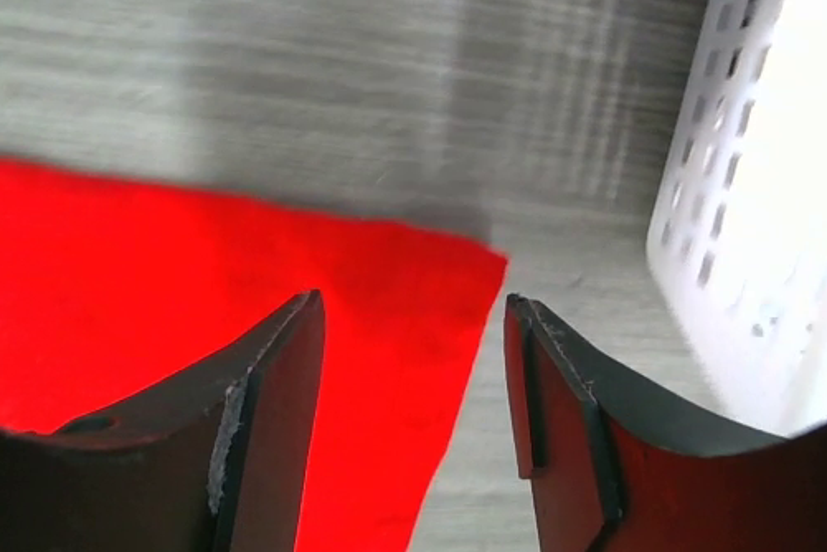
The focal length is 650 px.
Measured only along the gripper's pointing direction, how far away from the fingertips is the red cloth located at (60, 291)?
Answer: 8 mm
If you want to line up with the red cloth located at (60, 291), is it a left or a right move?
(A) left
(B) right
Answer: A
